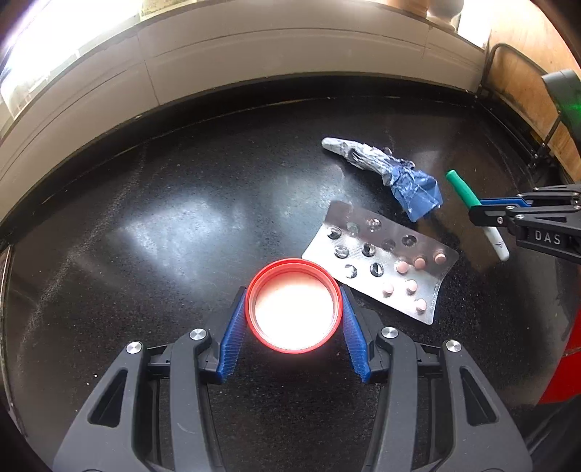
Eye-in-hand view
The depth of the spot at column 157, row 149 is 8.7 inches.
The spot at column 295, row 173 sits 7.5 inches from the camera.
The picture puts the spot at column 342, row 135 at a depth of 8.7 inches.
